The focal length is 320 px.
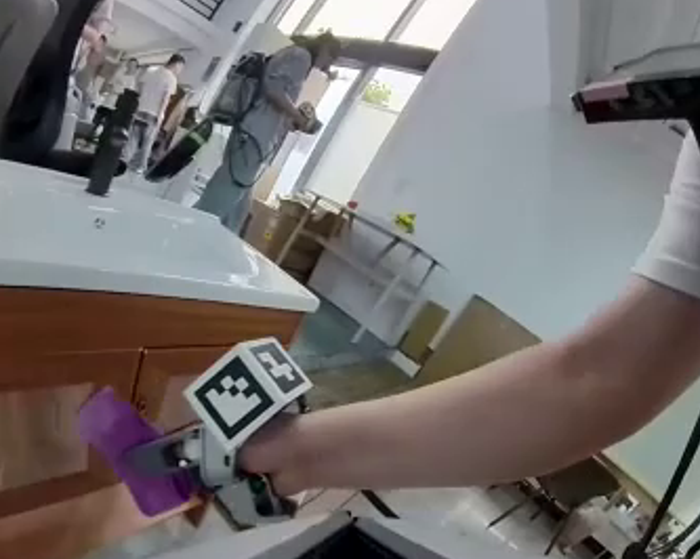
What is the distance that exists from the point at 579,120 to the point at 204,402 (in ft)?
10.67

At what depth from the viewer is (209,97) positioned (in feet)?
15.01

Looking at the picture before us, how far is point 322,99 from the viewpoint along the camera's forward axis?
396.4 cm

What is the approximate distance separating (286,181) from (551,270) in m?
2.96

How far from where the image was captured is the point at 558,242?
2286mm

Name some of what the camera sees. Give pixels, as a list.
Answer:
- tall windows [360, 30]

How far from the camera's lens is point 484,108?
2716 millimetres

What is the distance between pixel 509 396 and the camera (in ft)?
0.70

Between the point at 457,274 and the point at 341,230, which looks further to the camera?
the point at 341,230

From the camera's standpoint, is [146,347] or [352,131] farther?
[352,131]

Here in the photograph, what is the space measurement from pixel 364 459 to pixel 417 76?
4.14 m

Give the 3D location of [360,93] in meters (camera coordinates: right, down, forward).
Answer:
(0.126, -2.293, 3.813)

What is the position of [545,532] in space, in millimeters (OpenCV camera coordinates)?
(1435, 1709, 1555)

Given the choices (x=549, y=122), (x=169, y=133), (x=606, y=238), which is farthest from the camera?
(x=169, y=133)

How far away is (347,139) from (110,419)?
12.605ft

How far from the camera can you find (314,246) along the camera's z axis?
10.022 feet

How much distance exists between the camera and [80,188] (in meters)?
0.52

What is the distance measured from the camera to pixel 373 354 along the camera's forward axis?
2.28m
